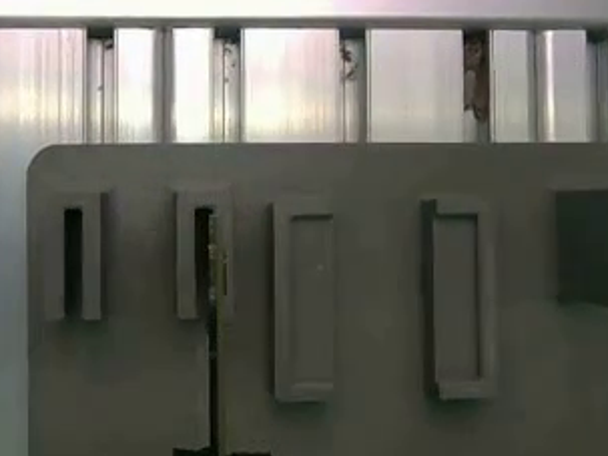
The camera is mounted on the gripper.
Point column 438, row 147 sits 25 centimetres from the camera.
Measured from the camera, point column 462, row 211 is 24 centimetres away.
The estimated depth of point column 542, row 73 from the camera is 27 centimetres.
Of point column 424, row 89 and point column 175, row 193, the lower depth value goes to point column 175, row 193.
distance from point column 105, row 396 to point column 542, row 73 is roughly 17 centimetres
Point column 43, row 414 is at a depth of 23 centimetres.
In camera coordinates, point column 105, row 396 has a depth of 24 centimetres.
